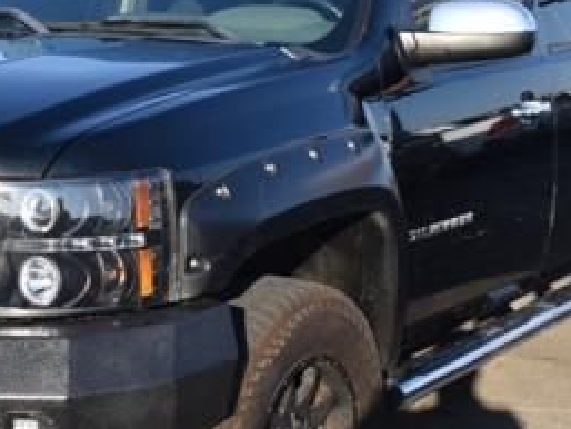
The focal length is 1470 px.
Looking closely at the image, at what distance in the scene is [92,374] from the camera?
10.2ft

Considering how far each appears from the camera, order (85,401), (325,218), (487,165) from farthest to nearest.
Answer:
(487,165) → (325,218) → (85,401)

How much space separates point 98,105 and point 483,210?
1.66m

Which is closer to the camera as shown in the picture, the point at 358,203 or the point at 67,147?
the point at 67,147

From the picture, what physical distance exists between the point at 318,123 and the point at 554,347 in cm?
310

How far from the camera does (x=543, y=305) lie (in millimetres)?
5245

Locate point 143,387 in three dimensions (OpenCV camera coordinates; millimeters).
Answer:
(-306, 373, 3152)

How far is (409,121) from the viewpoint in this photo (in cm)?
424

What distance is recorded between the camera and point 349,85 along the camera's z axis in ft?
13.2

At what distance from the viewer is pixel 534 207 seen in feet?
16.4

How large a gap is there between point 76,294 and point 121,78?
2.15 feet

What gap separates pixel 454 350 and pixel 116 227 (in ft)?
5.66

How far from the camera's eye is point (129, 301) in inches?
128

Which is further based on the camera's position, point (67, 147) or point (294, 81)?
point (294, 81)

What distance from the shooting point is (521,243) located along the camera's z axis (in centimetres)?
497

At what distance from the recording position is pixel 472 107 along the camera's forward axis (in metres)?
4.56

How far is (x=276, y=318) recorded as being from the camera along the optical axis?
3522mm

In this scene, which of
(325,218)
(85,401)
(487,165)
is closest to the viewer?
(85,401)

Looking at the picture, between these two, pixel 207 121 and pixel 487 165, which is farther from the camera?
pixel 487 165

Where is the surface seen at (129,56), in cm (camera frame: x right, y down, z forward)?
(-42, -42, 391)

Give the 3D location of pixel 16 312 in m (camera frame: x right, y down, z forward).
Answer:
(-0.59, 0.22, 3.20)

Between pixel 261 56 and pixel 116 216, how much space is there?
35.8 inches

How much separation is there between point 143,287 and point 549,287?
265 cm
